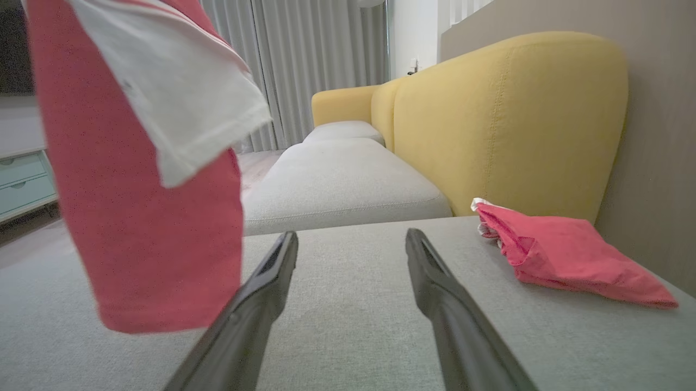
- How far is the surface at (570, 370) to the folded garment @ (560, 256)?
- about 0.122 meters
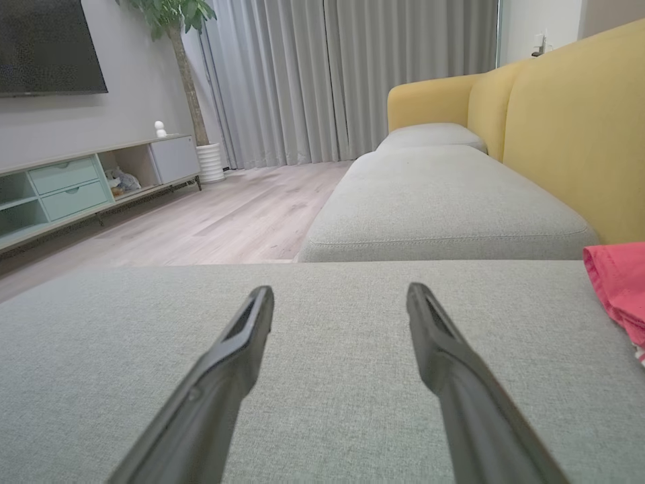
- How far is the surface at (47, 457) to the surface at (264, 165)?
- about 3.940 meters
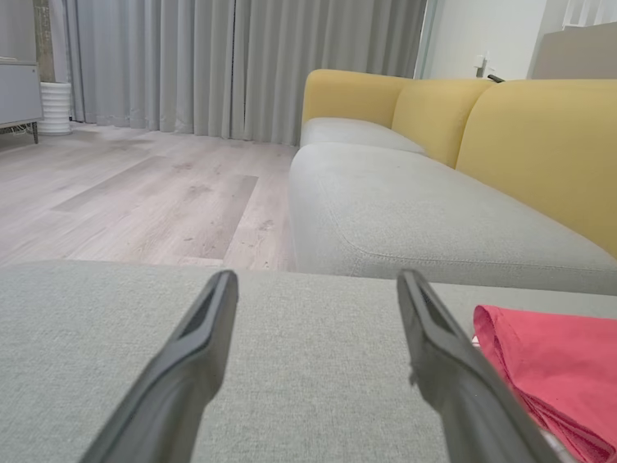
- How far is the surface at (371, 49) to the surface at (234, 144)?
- about 1.407 meters
